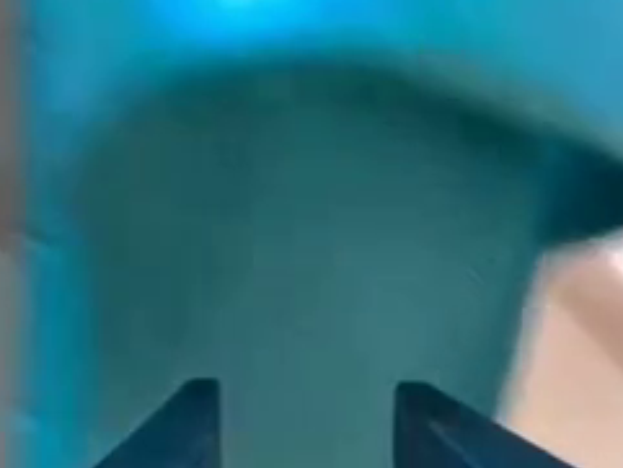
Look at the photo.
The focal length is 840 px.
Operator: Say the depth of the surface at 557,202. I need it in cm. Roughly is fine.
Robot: 18 centimeters
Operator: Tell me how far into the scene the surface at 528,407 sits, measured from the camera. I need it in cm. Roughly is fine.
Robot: 20 centimeters
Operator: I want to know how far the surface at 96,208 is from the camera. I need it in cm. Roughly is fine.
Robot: 13 centimeters
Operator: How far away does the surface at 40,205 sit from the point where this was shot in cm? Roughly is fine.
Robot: 12 centimeters
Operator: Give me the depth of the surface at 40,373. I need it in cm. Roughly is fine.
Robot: 12 centimeters
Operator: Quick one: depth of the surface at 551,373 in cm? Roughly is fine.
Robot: 21 centimeters
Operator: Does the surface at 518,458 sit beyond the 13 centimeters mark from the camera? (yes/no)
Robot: No
